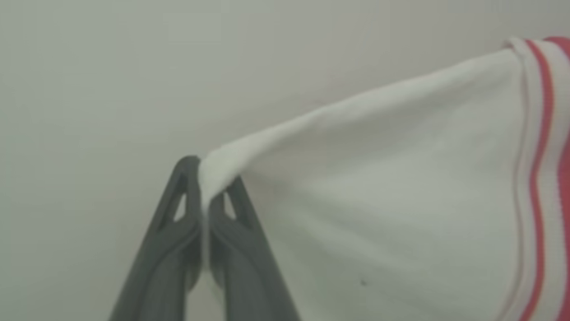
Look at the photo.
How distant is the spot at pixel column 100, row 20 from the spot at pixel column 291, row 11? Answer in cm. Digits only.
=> 11
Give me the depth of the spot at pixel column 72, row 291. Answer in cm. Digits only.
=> 24
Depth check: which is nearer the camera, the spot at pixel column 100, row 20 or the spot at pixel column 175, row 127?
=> spot at pixel column 100, row 20
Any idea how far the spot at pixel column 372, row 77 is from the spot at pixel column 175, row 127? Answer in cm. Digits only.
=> 14
